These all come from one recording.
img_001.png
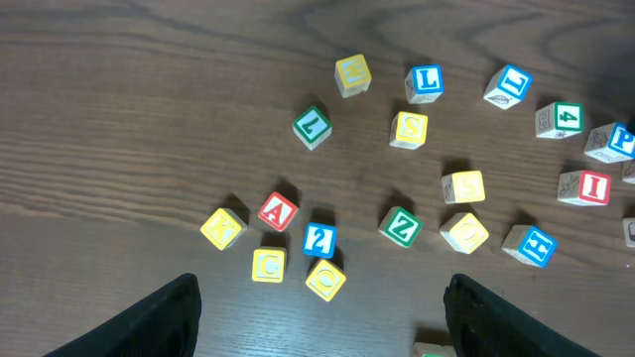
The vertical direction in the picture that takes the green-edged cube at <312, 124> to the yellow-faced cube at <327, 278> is down.
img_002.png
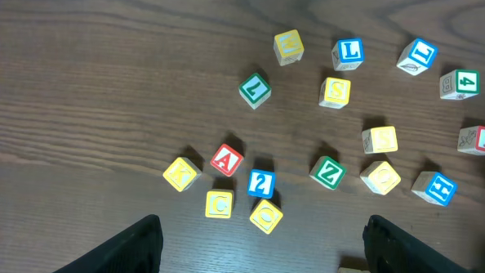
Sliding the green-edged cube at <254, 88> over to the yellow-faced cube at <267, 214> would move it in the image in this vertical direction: down.
